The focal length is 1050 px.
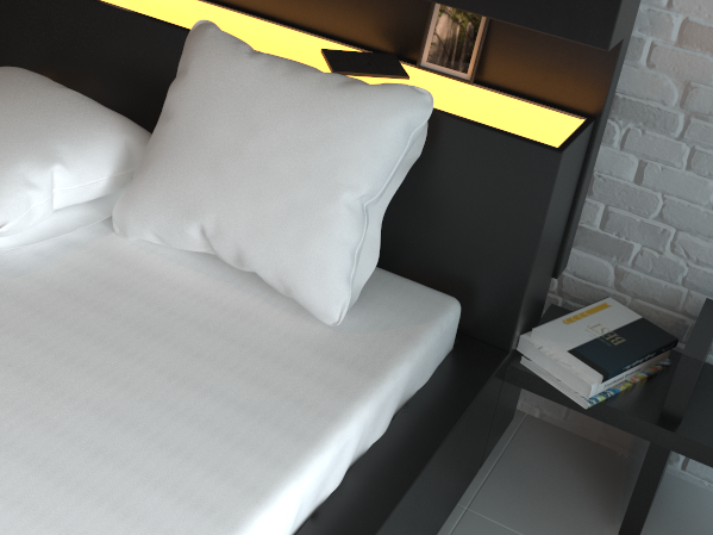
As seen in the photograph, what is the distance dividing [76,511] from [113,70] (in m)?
1.16

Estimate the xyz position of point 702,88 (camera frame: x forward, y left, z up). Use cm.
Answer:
(201, -66, 34)

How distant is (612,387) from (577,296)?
300 millimetres

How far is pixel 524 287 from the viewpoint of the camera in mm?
2017

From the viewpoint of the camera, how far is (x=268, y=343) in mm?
1810

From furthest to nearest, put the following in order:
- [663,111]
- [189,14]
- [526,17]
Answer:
[189,14] → [663,111] → [526,17]

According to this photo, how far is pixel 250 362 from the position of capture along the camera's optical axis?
69.1 inches

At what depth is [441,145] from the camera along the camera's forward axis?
6.49 feet

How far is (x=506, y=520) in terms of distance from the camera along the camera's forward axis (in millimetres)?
2172

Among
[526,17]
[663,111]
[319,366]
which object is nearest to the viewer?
[319,366]

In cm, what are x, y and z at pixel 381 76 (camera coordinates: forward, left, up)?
(207, -5, 38)

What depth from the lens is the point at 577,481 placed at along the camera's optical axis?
2.31m

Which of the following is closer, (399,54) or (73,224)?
(73,224)

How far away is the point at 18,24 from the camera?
235 centimetres

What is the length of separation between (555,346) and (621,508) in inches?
17.1

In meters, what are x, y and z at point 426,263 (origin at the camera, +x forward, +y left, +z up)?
(2.10, -0.14, 0.01)

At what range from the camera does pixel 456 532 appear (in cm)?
212

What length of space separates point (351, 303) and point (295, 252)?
0.16m

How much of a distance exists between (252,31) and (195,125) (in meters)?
0.37

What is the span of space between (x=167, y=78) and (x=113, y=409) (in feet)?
2.85

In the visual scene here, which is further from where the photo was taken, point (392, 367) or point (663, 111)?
point (663, 111)

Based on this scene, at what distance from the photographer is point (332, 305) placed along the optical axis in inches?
73.0

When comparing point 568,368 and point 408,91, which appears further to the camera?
point 568,368
